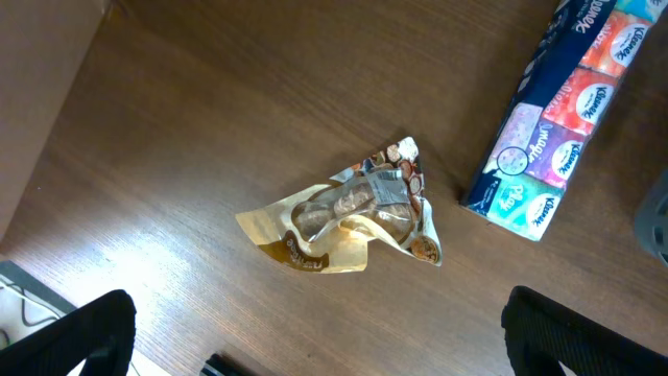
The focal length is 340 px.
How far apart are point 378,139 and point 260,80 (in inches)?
6.37

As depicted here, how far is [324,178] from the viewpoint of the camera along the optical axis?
40.3 centimetres

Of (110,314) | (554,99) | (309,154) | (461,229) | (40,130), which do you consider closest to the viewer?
(110,314)

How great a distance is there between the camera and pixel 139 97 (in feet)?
1.453

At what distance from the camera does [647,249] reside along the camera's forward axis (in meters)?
0.334

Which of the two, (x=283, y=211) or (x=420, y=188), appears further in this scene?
(x=283, y=211)

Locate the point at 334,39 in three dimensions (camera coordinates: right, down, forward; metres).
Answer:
(0.000, -0.176, 0.399)

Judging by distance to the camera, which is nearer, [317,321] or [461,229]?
[461,229]

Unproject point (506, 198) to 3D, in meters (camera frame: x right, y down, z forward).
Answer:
(0.162, 0.010, 0.317)

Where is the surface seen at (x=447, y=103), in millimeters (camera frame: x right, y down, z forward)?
(126, -95, 379)

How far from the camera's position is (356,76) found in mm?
395

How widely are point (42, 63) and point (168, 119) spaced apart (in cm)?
16.6

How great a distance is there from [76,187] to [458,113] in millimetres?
507

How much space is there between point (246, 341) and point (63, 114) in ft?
1.303

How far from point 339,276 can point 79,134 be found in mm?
401

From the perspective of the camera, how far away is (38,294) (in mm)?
474

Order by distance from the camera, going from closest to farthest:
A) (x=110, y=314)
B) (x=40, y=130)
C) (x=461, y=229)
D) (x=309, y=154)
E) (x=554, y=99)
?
(x=110, y=314) < (x=554, y=99) < (x=461, y=229) < (x=309, y=154) < (x=40, y=130)

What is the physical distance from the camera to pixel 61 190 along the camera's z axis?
0.465 metres

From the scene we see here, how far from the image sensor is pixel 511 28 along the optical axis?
0.367m

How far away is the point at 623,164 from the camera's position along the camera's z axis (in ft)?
1.150

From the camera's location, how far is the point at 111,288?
45.5cm

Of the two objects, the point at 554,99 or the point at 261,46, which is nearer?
the point at 554,99

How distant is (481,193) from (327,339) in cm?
24.6
